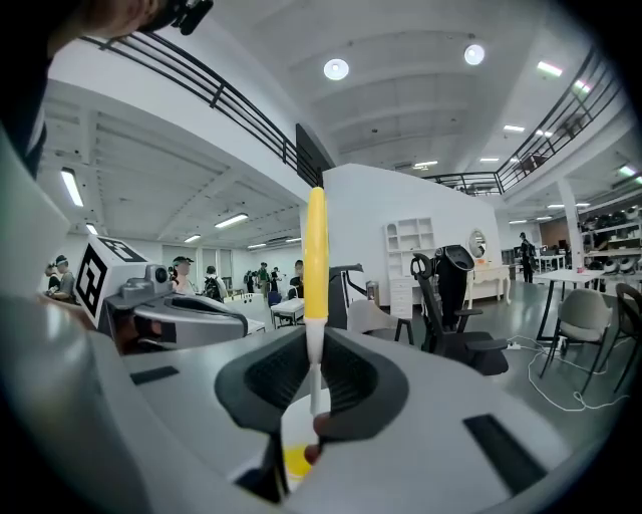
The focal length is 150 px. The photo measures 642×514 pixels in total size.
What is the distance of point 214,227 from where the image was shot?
13.519 ft

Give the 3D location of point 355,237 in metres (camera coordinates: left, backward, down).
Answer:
(-0.797, -3.291, -0.379)

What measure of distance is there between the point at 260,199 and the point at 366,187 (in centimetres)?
237.9

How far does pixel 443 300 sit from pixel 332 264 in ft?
7.588

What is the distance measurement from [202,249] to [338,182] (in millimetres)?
5970

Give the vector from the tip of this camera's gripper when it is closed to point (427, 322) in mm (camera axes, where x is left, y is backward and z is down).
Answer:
(-753, -758, 418)

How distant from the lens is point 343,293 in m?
2.103

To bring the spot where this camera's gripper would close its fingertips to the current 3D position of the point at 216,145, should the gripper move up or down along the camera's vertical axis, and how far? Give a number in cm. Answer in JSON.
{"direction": "up", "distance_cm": 118.0}

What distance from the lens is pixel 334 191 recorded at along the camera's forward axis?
140.04 inches

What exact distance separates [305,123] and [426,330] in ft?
16.351

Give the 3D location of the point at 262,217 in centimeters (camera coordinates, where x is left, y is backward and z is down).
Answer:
(158.2, -398.4, -102.8)

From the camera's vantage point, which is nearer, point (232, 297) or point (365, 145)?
point (232, 297)

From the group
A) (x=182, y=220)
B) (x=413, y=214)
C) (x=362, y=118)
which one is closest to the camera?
(x=413, y=214)

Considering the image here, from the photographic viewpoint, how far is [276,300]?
3665 mm

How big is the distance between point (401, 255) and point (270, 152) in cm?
298.0

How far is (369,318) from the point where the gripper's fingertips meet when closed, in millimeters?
1280

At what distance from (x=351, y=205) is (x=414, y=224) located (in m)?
1.438

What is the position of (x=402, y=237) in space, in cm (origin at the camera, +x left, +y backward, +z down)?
(-167.3, -282.1, -34.4)

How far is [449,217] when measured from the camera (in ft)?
8.221

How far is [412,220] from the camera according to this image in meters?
2.726

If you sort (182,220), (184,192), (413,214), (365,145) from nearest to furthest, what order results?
(184,192)
(413,214)
(182,220)
(365,145)

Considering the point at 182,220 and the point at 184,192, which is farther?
the point at 182,220

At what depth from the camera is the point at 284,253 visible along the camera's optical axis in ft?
19.729

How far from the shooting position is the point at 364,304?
1.239 meters

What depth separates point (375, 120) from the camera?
13.720ft

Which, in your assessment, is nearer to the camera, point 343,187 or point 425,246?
point 425,246

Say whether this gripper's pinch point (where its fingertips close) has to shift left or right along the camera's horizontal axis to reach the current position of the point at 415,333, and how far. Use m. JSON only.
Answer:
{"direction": "right", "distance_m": 1.405}
